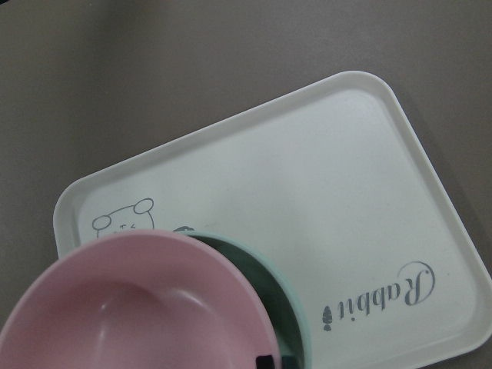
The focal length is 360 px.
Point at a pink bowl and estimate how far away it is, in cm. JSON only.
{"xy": [131, 308], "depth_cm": 21.0}
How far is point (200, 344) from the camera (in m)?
0.205
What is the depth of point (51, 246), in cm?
32.2
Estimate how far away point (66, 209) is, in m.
0.320
